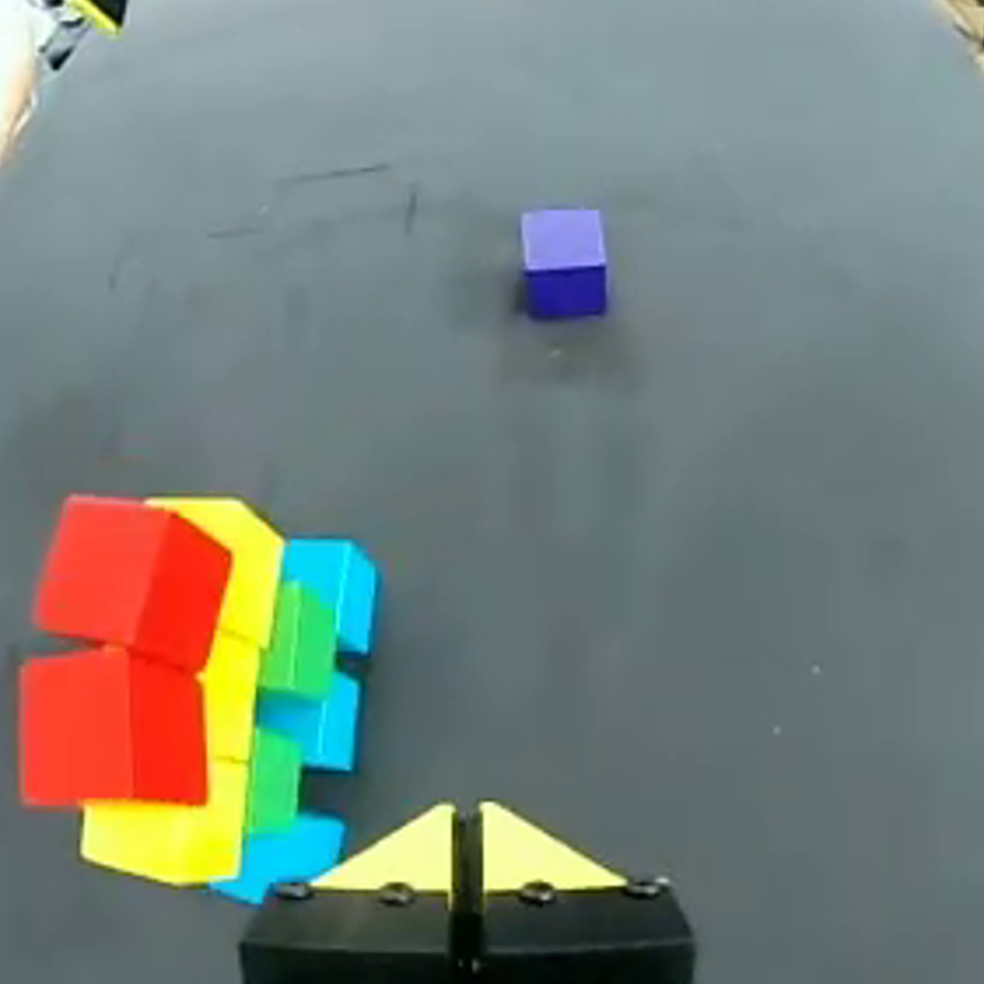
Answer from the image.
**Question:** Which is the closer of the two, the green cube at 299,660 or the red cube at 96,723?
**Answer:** the red cube

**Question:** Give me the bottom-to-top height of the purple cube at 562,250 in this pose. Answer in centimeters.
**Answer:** 3.1 cm

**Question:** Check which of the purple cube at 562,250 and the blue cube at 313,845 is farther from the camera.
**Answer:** the purple cube

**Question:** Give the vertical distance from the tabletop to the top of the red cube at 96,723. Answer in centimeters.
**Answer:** 11.7 cm

